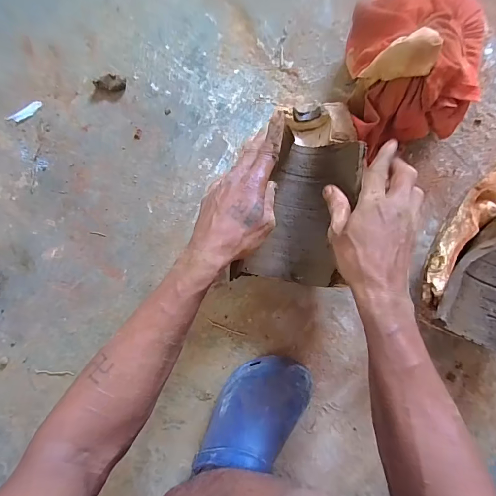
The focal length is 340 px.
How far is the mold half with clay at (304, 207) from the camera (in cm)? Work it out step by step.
Edge pixels: (328, 104), (297, 283)
True span ~ 23.2 cm
Span in pixels = sqrt((328 - 297)**2 + (283 - 104)**2) = 182 px
Distance from the camera = focal length * true span / span in pixels = 340 * 23.2 / 182 = 43.3 cm
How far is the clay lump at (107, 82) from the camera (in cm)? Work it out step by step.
Edge pixels: (93, 80), (126, 85)
True span ~ 5.0 cm
Span in pixels = sqrt((126 - 93)**2 + (85 - 80)**2) = 33 px
Distance from the camera = focal length * true span / span in pixels = 340 * 5.0 / 33 = 51.5 cm
